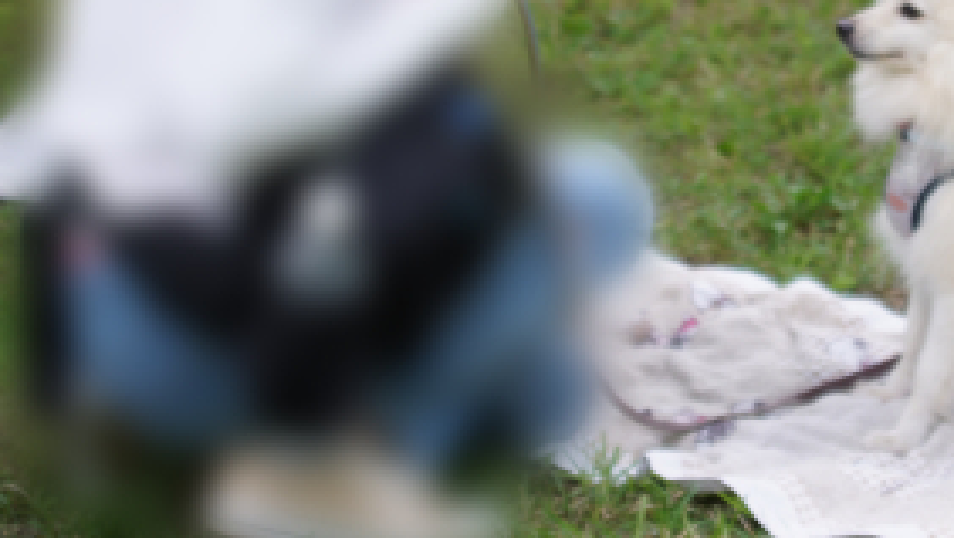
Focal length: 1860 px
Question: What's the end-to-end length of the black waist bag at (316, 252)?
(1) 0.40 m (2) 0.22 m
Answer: (1) 0.40 m

